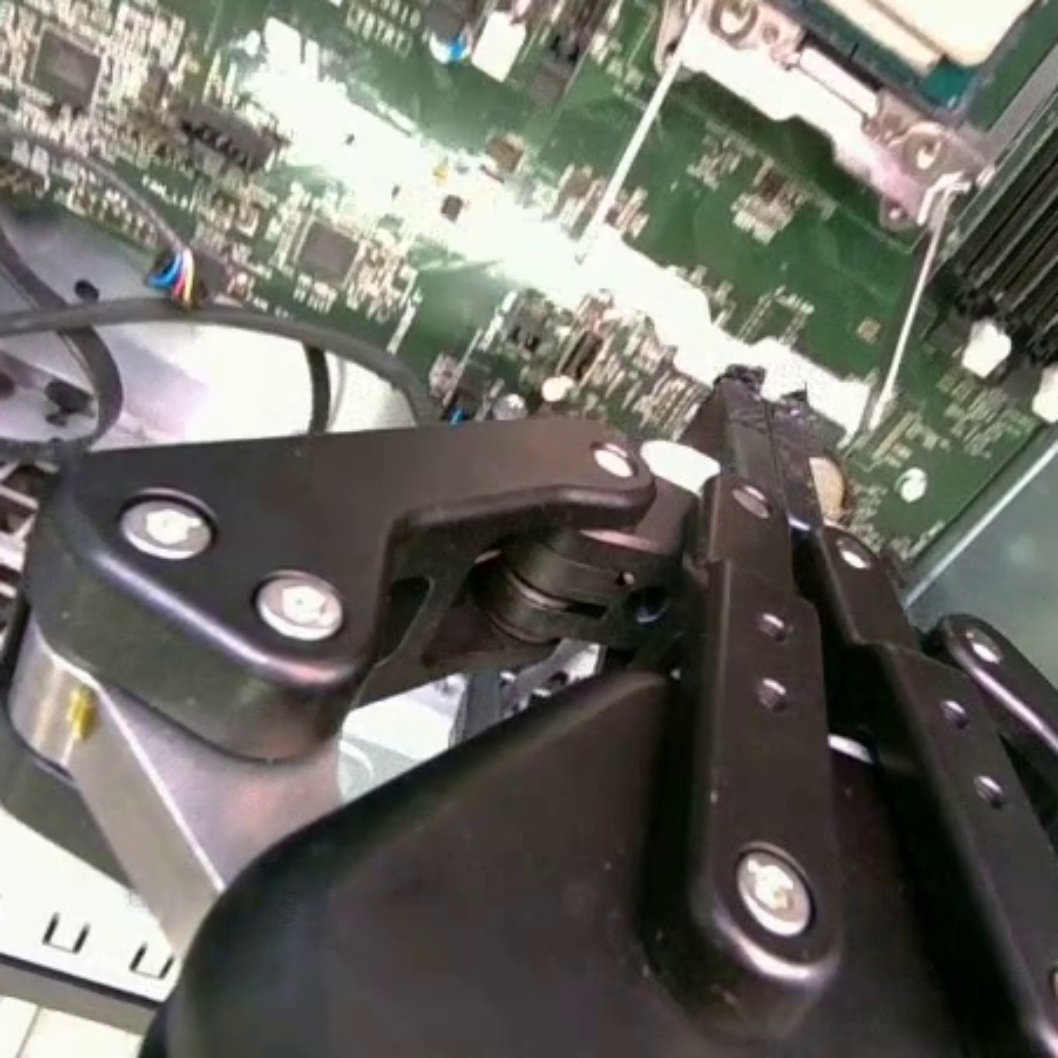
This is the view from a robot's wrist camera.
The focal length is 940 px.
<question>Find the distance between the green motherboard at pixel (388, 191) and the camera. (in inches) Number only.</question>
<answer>7.7</answer>
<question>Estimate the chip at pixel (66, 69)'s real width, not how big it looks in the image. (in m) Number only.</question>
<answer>0.012</answer>
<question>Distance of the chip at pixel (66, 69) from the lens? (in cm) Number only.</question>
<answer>18.4</answer>
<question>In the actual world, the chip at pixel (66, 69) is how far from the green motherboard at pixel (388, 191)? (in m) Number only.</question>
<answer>0.065</answer>
